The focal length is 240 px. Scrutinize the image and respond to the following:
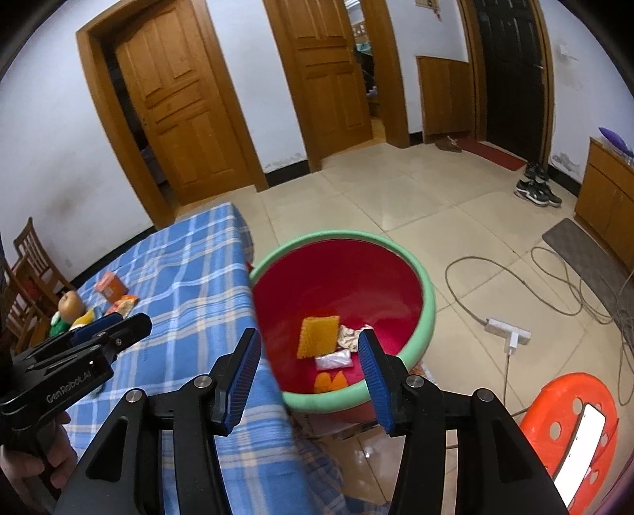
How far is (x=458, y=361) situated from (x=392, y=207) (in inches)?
36.12

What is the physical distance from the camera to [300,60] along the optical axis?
4.589ft

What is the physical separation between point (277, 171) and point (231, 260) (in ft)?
5.33

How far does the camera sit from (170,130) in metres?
1.55

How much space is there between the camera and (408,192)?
1373 mm

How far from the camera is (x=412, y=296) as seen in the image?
294 mm

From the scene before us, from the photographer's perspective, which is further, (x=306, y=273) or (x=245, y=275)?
(x=306, y=273)

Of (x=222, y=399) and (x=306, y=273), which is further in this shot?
(x=306, y=273)

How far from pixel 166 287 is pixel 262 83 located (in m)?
1.62

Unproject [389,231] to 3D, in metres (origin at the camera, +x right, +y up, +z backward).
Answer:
(0.382, 0.191, -1.151)

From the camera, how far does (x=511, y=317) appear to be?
66.9cm

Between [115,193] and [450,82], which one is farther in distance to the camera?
[450,82]

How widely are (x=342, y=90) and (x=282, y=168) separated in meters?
1.00

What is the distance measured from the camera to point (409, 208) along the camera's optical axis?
1.25 metres

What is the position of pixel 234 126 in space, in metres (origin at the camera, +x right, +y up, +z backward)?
(-0.576, 1.079, -1.548)

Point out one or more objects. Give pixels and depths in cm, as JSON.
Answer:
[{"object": "red basin", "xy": [430, 301], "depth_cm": 21.8}]

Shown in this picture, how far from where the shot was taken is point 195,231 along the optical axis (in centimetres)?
42.4

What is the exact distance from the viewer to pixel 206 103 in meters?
1.43
